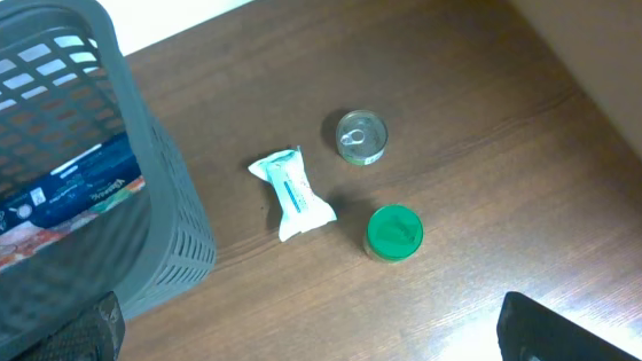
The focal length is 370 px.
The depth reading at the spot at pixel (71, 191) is 459 millimeters.
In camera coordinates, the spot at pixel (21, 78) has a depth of 372 millimeters.
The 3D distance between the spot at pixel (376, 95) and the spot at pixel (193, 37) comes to 337 millimeters.
